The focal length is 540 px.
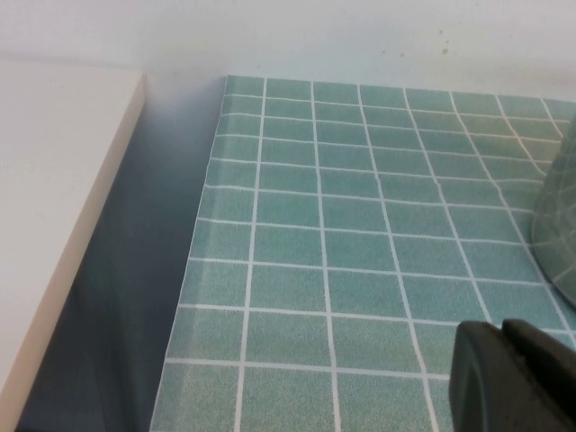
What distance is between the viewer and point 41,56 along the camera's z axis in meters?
0.54

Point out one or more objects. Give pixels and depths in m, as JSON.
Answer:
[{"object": "white ledge", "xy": [54, 199], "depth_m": 0.382}]

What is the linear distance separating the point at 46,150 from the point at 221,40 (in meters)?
0.20

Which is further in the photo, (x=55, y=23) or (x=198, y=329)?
(x=55, y=23)

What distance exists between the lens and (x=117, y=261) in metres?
0.70

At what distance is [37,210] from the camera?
0.37 meters

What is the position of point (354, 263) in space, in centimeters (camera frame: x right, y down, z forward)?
(4.5, 2.6, 35.0)

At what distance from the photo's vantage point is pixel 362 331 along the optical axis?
11.98 inches

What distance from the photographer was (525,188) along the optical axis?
0.44m

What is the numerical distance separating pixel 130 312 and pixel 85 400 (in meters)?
0.21

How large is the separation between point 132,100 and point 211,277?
26.0 cm

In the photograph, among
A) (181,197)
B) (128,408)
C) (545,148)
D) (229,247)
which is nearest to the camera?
(229,247)

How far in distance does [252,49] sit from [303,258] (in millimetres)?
279

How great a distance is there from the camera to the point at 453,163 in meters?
0.47

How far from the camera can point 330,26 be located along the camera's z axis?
1.740ft

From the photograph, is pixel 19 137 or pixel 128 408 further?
pixel 128 408

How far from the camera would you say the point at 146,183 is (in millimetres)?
633

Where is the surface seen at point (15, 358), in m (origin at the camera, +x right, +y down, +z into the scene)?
(-0.136, 0.069, 0.278)
